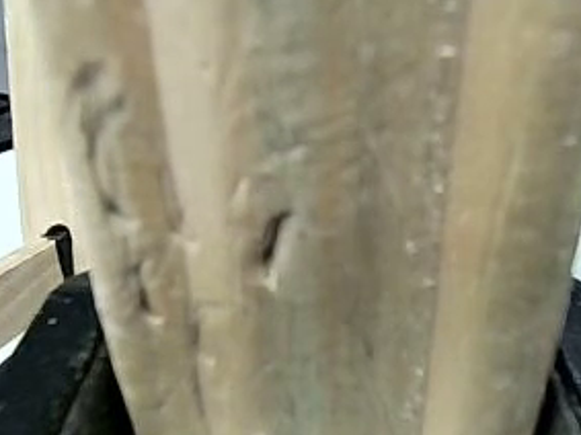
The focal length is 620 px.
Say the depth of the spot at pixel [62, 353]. 65 mm.
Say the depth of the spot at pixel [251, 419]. 60 mm.
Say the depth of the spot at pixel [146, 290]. 56 mm.
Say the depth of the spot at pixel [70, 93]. 51 mm.
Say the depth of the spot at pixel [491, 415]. 59 mm.
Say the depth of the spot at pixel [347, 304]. 55 mm.
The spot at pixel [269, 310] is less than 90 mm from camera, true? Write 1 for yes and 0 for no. 1
